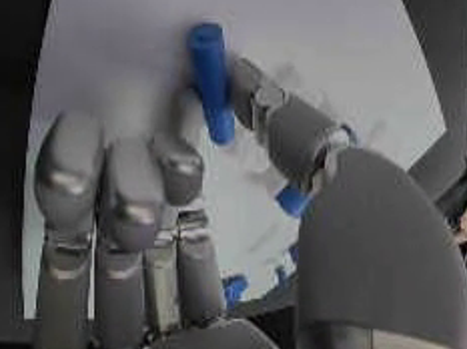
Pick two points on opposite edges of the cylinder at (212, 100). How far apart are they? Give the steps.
Real span ≈ 5.3 cm
Edge pixels: (203, 22), (218, 145)
Span in the image = sqrt((218 - 203)^2 + (145 - 22)^2) = 124 px
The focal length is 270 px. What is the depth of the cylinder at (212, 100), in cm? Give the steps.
Distance from the camera = focal length * real span / span in the image = 270 * 5.3 / 124 = 11.5 cm
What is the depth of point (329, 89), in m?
0.156
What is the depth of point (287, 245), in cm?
31.3
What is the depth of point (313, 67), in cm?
14.0
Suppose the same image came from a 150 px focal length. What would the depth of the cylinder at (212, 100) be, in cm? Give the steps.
Distance from the camera = focal length * real span / span in the image = 150 * 5.3 / 124 = 6.4 cm
